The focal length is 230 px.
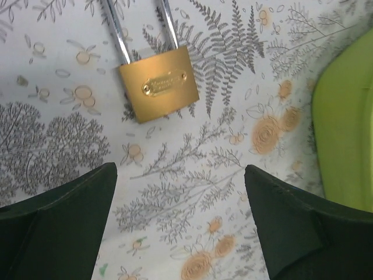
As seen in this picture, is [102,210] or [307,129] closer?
[102,210]

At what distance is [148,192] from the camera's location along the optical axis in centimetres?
20.9

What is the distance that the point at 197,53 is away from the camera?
19.8 centimetres

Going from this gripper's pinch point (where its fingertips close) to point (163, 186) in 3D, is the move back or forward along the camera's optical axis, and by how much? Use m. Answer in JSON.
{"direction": "forward", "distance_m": 0.065}

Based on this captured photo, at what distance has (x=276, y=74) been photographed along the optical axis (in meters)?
0.25

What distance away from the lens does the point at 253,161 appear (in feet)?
0.86

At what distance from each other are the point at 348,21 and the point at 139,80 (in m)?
0.28

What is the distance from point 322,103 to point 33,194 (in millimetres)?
299

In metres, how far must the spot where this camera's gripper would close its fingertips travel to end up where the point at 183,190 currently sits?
0.08

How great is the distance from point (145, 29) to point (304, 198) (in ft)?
0.51

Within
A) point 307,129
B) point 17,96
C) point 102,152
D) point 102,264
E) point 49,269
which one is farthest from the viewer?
point 307,129

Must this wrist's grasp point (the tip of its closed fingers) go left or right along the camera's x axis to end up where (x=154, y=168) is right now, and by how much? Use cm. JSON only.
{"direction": "left", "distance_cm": 2.3}

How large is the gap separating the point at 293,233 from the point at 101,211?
0.09 metres

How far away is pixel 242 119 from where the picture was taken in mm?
240

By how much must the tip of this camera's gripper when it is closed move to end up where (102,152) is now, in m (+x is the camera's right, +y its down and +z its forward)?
(-0.061, -0.010, 0.032)

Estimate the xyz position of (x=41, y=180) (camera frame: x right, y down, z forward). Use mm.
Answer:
(-103, 28, 166)

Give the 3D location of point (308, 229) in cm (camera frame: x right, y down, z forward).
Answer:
(4.2, 2.9, 7.5)

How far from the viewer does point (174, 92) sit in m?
0.18

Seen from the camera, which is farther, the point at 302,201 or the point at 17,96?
the point at 17,96

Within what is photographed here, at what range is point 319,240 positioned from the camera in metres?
0.07

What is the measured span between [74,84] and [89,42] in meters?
0.03

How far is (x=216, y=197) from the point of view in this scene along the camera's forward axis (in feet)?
0.82

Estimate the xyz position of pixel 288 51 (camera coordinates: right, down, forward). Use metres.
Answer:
(0.115, -0.098, 0.246)

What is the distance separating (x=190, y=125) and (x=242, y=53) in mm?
86

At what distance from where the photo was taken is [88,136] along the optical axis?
0.17m

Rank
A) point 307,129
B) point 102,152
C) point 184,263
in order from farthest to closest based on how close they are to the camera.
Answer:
point 307,129 → point 184,263 → point 102,152

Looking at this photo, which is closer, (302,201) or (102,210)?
(302,201)
